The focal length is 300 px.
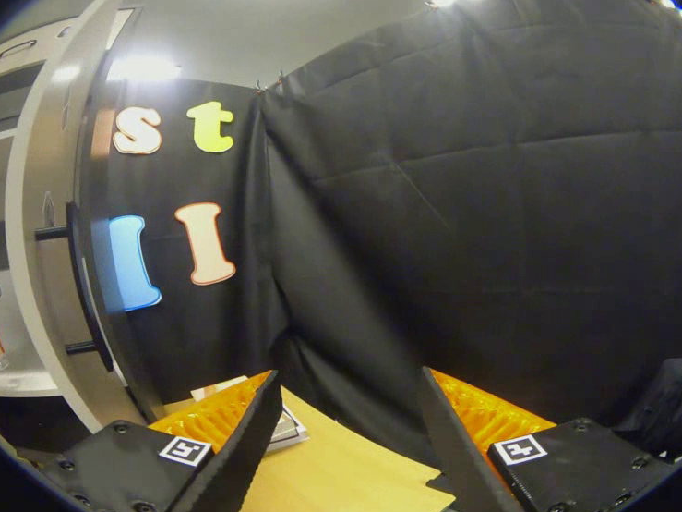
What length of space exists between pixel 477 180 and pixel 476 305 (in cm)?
32.3

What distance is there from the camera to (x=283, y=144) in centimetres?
101.8

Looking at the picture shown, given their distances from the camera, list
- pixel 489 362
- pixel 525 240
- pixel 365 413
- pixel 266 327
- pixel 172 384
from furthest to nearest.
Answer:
pixel 266 327 > pixel 365 413 > pixel 172 384 > pixel 489 362 > pixel 525 240

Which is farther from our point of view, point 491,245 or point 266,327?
point 266,327

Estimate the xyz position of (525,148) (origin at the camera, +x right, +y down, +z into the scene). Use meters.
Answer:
(0.392, -0.258, 0.494)

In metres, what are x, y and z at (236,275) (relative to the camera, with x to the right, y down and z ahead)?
(-0.373, 0.082, 0.998)

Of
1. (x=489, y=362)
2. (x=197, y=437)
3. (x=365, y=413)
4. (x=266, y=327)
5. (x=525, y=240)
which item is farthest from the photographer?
(x=266, y=327)

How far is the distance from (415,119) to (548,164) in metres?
0.353

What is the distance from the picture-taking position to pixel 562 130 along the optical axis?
43.0 cm

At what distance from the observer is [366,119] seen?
2.469ft

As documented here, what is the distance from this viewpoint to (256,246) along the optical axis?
106.8cm

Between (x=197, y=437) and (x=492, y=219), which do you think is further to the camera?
(x=492, y=219)

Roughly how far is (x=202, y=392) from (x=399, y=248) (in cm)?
66.5

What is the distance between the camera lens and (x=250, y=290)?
103.4 cm

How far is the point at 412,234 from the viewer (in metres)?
0.704

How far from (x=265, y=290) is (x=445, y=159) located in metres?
0.794

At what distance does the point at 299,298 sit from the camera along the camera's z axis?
997 millimetres

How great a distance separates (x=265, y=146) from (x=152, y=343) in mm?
938

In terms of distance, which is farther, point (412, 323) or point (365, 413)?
point (365, 413)

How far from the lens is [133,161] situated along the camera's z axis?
737 millimetres

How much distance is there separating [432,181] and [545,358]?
0.551m

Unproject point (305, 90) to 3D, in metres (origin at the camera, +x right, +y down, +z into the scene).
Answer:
(-0.140, -0.700, 0.927)

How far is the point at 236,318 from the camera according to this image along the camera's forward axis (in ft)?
3.181
